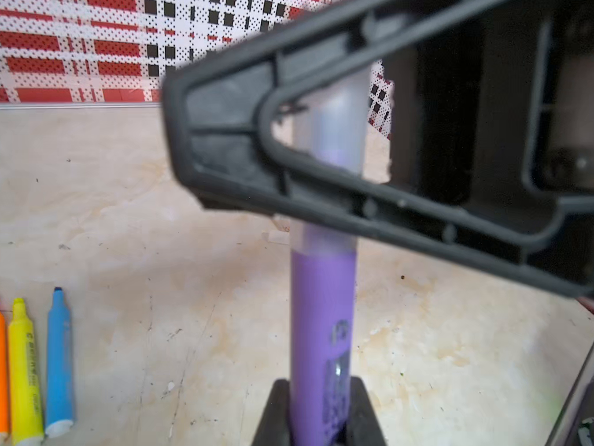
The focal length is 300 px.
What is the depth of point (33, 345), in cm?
24.0
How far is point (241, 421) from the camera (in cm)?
25.3
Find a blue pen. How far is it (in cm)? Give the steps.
Pixel: (60, 339)
Endpoints: (59, 435), (61, 289)
Size in pixels = √((61 − 59)² + (435 − 289)²) = 146 px
Real size ≈ 11.6 cm
Distance from the camera = focal length × real size / size in pixels = 300 × 11.6 / 146 = 23.8 cm
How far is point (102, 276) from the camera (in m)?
0.30
